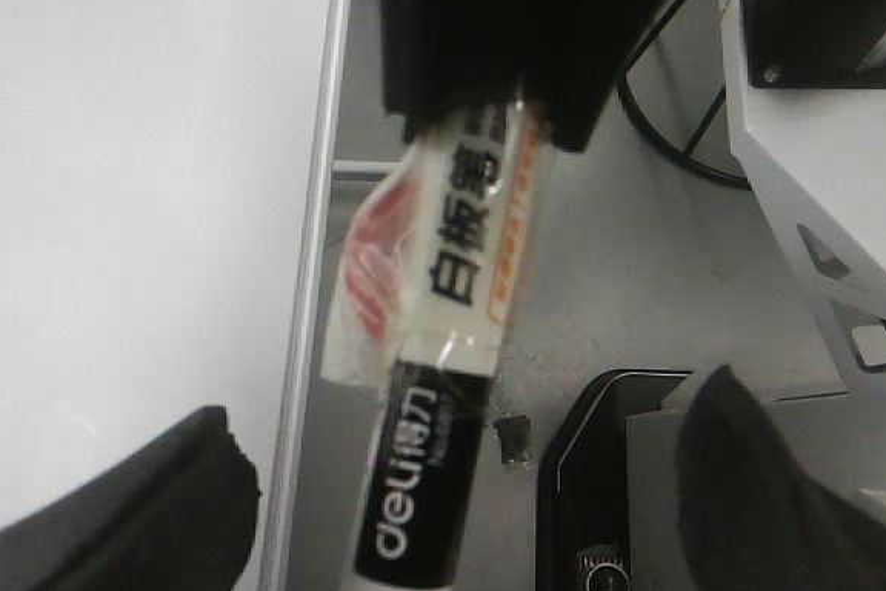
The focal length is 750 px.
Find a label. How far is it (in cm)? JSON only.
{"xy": [419, 494], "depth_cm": 9.7}
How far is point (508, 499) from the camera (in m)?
1.063
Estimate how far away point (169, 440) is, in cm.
9.9
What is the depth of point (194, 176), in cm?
38.0
